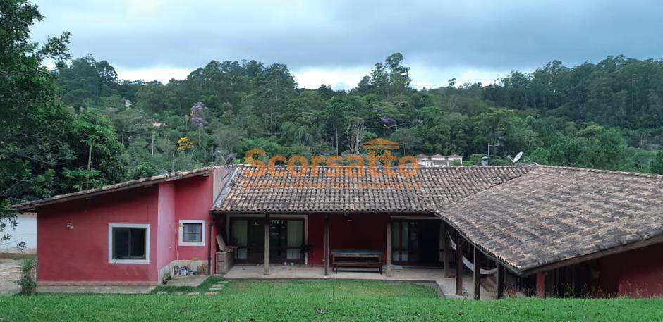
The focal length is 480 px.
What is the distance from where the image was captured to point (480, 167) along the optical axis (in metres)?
18.1

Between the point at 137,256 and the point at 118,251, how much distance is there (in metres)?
0.51

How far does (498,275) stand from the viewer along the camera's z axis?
32.4 feet

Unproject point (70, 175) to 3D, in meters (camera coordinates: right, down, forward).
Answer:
(-9.78, 0.55, 17.82)

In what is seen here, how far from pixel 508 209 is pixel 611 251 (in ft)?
15.1

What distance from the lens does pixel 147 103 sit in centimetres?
5445

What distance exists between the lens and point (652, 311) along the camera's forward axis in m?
5.75

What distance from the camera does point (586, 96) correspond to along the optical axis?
6322 cm

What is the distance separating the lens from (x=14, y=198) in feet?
54.1

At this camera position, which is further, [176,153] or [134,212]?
[176,153]

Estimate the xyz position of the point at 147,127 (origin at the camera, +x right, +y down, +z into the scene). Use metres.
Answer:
(-15.45, -2.85, 40.07)

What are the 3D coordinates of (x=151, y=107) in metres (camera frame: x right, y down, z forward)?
(-20.76, -6.18, 54.92)

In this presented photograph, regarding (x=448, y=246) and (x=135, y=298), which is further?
(x=448, y=246)

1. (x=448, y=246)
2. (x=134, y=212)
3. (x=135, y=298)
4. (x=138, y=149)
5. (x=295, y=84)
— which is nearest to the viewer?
(x=135, y=298)

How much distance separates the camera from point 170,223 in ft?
45.3

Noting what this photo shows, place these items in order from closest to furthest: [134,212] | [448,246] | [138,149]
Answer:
[134,212] < [448,246] < [138,149]

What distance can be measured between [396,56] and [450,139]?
114 feet

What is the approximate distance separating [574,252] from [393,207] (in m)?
7.89

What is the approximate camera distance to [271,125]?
160ft

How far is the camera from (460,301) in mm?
7186

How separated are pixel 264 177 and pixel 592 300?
11.9 metres

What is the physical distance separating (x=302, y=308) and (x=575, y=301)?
3.76 m

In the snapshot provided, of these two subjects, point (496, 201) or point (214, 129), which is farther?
point (214, 129)
